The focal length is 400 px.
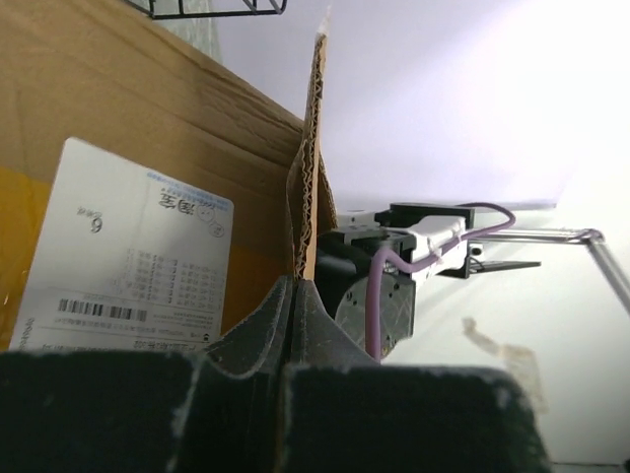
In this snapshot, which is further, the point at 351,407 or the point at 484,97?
the point at 484,97

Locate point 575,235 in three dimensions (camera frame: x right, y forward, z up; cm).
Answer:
(70.3, 106.4, 0.1)

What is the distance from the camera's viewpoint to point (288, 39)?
789mm

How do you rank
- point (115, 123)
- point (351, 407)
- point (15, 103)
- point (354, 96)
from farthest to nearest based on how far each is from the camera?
point (354, 96) > point (115, 123) > point (15, 103) > point (351, 407)

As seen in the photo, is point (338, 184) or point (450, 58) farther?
point (338, 184)

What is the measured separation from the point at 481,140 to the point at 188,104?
32.16 inches

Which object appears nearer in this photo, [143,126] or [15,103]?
[15,103]

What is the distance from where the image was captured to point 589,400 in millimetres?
1593

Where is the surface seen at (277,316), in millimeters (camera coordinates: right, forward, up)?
(-10, 103, -21)

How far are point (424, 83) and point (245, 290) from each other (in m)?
0.73

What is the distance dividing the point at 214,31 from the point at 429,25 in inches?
15.88

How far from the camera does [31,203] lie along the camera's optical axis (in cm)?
18.6

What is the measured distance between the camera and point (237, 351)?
0.264ft

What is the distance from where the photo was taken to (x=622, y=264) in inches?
45.45

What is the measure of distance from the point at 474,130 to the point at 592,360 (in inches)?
41.85

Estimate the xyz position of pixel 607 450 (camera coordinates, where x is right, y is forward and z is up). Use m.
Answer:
(1.379, 1.854, -1.008)

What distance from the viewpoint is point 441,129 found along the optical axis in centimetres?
89.9

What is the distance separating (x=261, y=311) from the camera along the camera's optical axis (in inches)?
4.25

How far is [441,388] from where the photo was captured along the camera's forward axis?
3.2 centimetres

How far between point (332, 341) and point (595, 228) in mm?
1239

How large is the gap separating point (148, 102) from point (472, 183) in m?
0.91

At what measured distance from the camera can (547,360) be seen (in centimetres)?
142.2

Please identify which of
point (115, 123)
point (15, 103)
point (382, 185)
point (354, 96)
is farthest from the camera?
point (382, 185)
